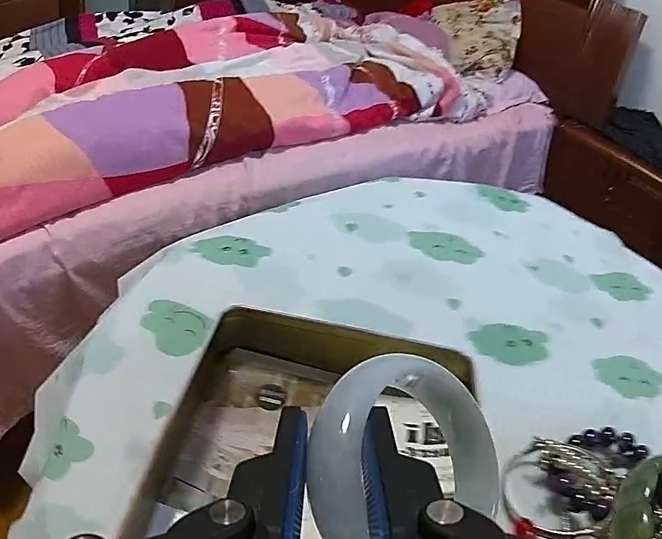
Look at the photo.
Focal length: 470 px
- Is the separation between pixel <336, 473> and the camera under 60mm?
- No.
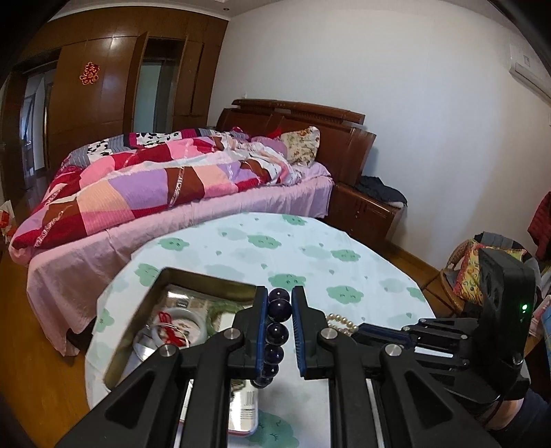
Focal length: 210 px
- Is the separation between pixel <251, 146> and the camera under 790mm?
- No.
